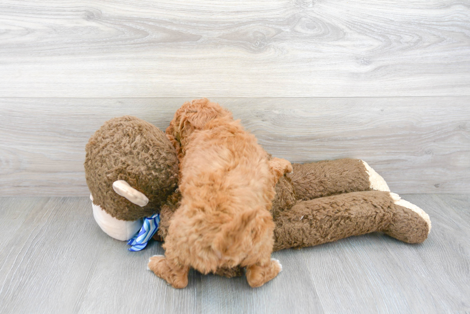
Before I go further, how long is the brown teddy bear located at (295, 202) in m? A rough figure will do. Tell me briefly.
Roughly 0.60 meters at its longest.
Tell me the distance from the viewpoint to the curly apricot puppy located at (220, 199). Report lengths in m. A rough figure will do. Tell me briefly.
Around 0.51 meters.
Set the gripper width for the brown teddy bear located at (295, 202): how wide is it in m? A rough figure will do. Answer in a sentence.
My estimate is 0.22 meters.
How wide should I open the fingers to get around the curly apricot puppy located at (220, 199) in m? A rough figure will do. Tell me briefly.
Close to 0.13 meters.
